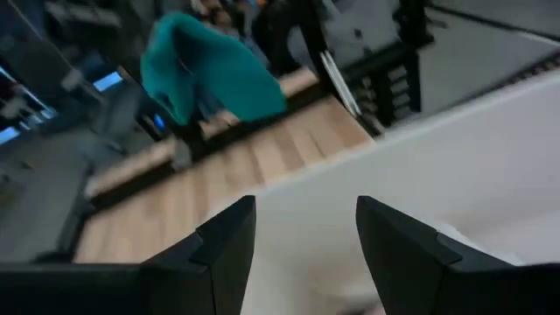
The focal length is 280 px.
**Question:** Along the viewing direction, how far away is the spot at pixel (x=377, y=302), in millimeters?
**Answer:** 323 millimeters.

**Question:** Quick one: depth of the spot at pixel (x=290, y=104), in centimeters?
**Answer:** 72.5 centimeters.

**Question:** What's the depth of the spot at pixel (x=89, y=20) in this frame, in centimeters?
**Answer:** 25.8 centimeters.

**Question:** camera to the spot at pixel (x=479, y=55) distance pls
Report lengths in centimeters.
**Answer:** 182.4 centimeters.

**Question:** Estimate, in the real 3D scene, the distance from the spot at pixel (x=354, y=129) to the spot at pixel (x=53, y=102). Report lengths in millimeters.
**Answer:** 3373 millimeters.

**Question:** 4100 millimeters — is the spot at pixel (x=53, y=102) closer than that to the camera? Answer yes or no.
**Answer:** Yes.

